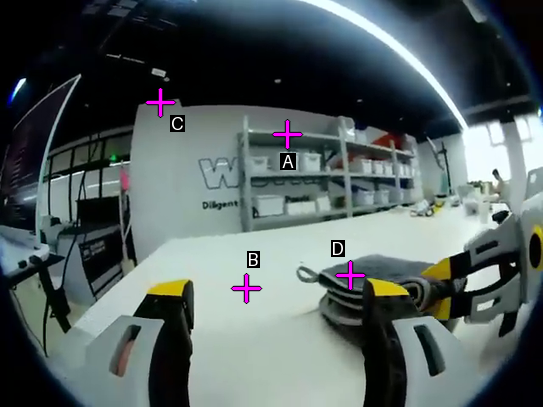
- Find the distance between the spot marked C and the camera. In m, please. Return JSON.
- {"answer_m": 2.11}
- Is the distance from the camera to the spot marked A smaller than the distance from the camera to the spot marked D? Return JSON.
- {"answer": false}
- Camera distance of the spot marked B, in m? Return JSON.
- {"answer_m": 0.33}
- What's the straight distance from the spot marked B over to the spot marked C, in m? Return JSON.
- {"answer_m": 3.04}
